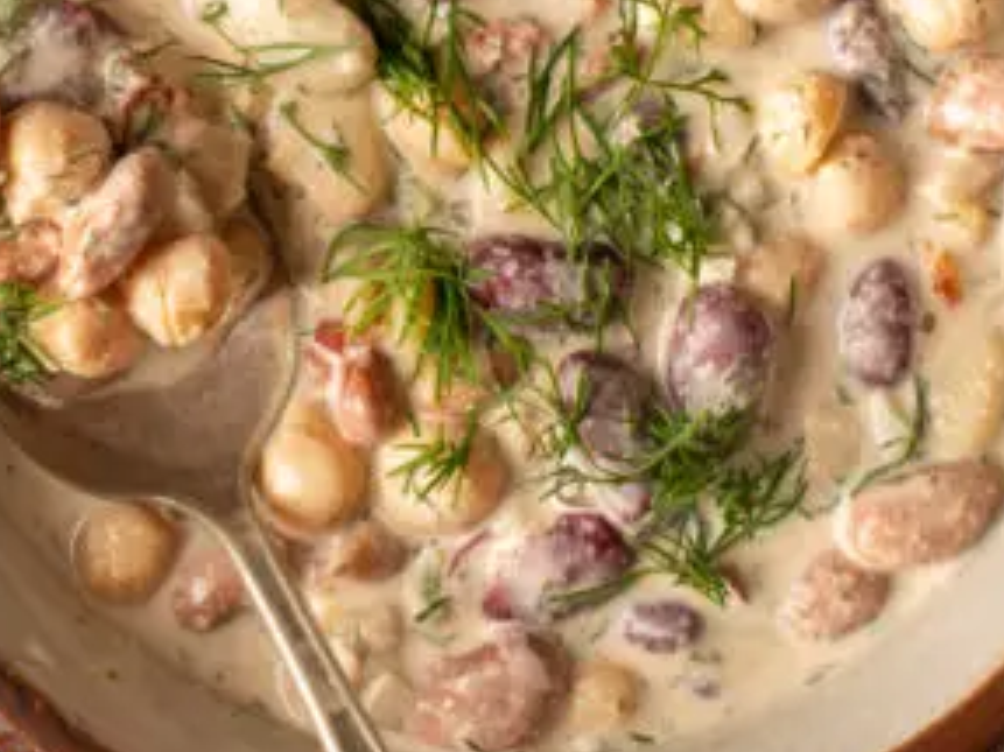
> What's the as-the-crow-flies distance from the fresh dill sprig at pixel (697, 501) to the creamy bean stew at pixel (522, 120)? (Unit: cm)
5 cm
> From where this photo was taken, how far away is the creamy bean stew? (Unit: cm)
57 cm
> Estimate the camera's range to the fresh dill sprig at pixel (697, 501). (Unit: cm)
57 cm
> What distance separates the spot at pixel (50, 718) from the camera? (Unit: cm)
56 cm
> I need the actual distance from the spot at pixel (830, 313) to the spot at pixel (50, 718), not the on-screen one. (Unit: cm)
10 cm
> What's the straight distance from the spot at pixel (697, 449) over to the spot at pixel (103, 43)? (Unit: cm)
8 cm
